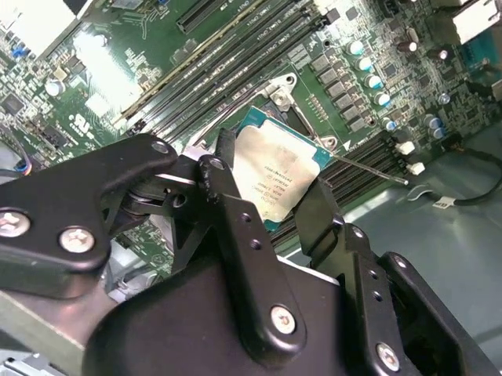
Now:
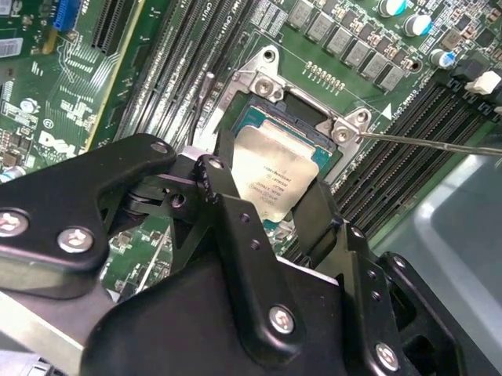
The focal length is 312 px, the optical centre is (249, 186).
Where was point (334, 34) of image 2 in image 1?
[334, 84]
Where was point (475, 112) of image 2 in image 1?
[395, 163]
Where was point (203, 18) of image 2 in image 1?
[258, 38]
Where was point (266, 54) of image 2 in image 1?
[288, 78]
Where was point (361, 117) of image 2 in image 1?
[330, 142]
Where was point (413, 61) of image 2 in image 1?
[372, 119]
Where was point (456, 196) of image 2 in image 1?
[369, 214]
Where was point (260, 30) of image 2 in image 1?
[290, 61]
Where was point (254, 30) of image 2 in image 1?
[287, 60]
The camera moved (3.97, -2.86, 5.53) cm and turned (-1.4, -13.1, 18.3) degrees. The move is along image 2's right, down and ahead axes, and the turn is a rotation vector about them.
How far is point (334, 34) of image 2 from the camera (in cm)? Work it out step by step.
Same point in image 1: (334, 84)
Lens distortion: small
Corrected for the turn = (334, 84) rotated by (1.4, 13.1, -18.3) degrees = (374, 31)
Shift in x = 374 - 334 = 40 px
Pixels from centre = 374 - 249 = 125 px
Depth = (focal length * move right - pixels from centre * move ahead) / shift = (312 * 3.97 - 125 * 5.53) / 40 = (1238.64 - 691.25) / 40 = 547.39 / 40 = 13.7 cm
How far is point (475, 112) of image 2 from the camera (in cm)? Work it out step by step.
Same point in image 1: (395, 163)
Lens distortion: small
Corrected for the turn = (395, 163) rotated by (1.4, 13.1, -18.3) degrees = (475, 88)
Shift in y = 88 - 112 = -24 px
Pixels from centre = 88 - 186 = -98 px
Depth = (focal length * move down - pixels from centre * move ahead) / shift = (312 * (-2.86) - (-98) * 5.53) / (-24) = (-892.32 - (-541.94)) / (-24) = -350.38 / (-24) = 14.6 cm
